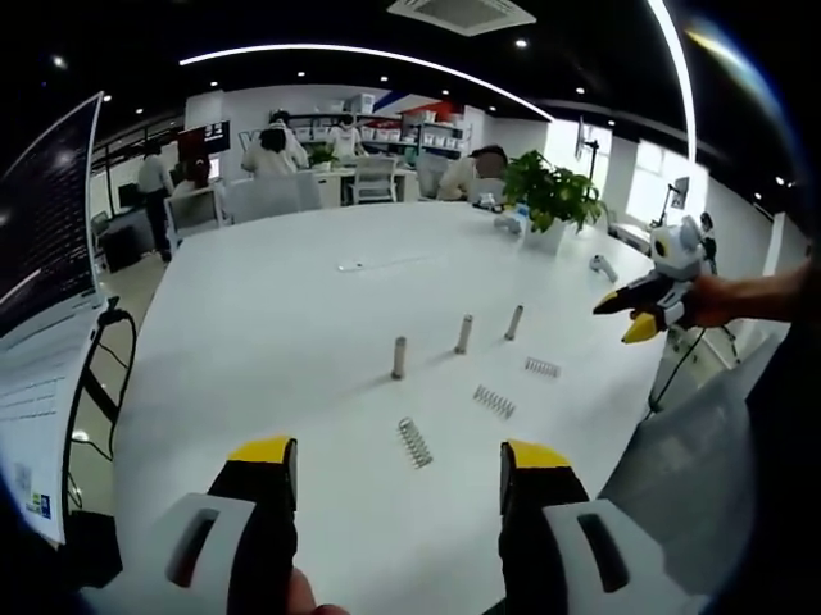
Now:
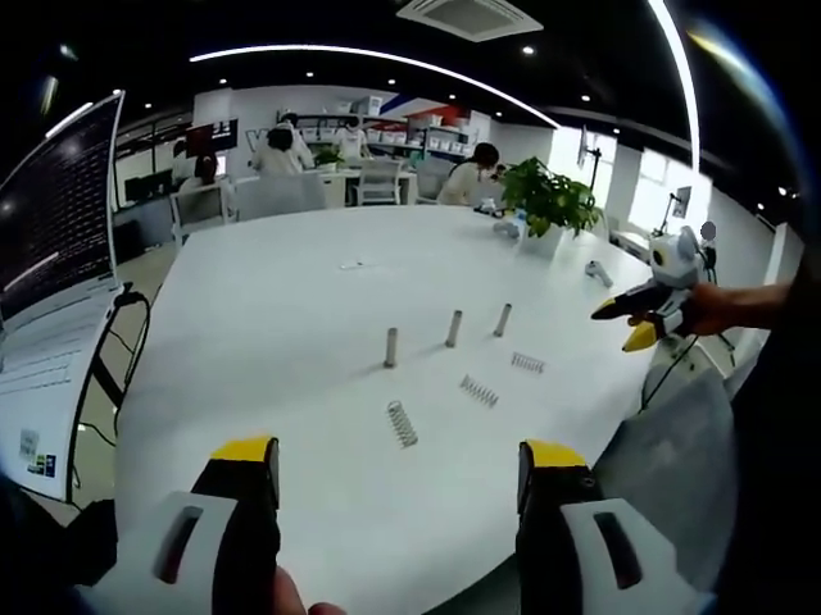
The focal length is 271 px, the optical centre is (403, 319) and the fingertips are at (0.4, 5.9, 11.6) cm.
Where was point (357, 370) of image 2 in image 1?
[362, 383]
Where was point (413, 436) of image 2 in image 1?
[428, 455]
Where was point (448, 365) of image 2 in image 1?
[459, 374]
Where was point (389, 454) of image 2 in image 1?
[401, 475]
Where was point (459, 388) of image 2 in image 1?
[473, 399]
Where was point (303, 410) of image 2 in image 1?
[307, 429]
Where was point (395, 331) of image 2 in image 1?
[404, 340]
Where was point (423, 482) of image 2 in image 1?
[440, 504]
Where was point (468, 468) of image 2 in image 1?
[487, 486]
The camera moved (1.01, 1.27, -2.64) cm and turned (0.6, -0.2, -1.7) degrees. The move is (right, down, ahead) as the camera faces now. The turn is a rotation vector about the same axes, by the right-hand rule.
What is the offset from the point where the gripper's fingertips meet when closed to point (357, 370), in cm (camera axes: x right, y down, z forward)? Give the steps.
Match in image 1: (362, 383)
Lens distortion: small
Without the rotation = (362, 383) rotated by (-0.6, 0.2, 1.7) degrees = (361, 385)
Disparity in y = 385 - 370 = 15 px
Pixels from centre = 385 - 319 = 66 px
Depth = (focal length * move down - pixels from centre * move ahead) / disparity = (271 * 1.27 - 66 * (-2.64)) / 15 = (344.17 - (-174.24)) / 15 = 518.41 / 15 = 34.6 cm
Right of the camera ≈ -6.0 cm
Down from the camera ≈ 6.7 cm
From the fingertips = (right, down, depth) - fingertips = (-6.0, 6.7, 34.6) - (0.4, 5.9, 11.6) = (-6.4, 0.8, 23.0) cm
Would the fingertips close on that exact spot? no
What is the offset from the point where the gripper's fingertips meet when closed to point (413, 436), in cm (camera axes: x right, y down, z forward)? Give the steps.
Match in image 1: (428, 455)
Lens distortion: too large to triangulate
Depth by eye ≈ 27.2 cm
Right of the camera ≈ 1.1 cm
Down from the camera ≈ 12.6 cm
From the fingertips = (right, down, depth) - fingertips = (1.1, 12.6, 27.2) - (0.4, 5.9, 11.6) = (0.7, 6.7, 15.6) cm
Would the fingertips close on that exact spot? no
